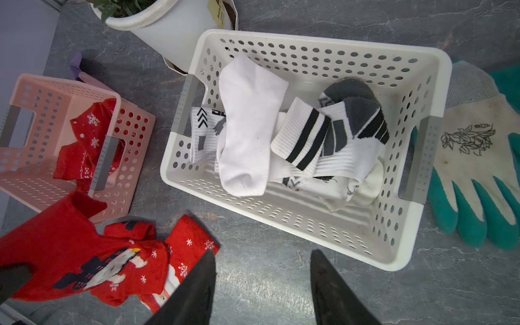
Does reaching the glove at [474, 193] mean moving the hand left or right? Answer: right
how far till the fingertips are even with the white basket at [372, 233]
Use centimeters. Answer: 10.1
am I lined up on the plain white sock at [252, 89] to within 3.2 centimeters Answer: No
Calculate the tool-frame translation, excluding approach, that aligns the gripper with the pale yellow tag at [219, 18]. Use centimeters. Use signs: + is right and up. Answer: (-6.8, 14.3)
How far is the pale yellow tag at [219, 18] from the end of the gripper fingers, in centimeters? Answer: 32.3
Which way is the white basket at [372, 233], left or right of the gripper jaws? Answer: right
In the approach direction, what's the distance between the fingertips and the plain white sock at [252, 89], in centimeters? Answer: 18.8
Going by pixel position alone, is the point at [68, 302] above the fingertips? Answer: No
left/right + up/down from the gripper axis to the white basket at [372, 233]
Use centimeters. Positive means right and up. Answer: (13.6, -8.9)
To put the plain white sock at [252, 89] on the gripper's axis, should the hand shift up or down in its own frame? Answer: up
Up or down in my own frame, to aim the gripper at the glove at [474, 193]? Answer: down
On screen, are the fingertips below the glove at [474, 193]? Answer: Yes
